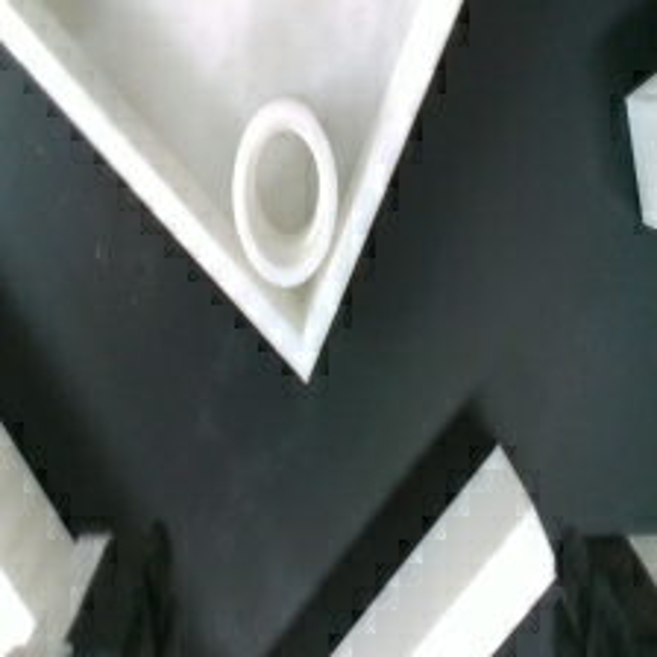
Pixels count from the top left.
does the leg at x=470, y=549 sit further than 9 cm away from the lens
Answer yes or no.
yes
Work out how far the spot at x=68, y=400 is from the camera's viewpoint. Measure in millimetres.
181
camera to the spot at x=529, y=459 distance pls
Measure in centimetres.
19.9
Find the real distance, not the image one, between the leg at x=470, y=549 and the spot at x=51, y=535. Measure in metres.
0.161
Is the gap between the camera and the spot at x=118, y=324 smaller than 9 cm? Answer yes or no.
no
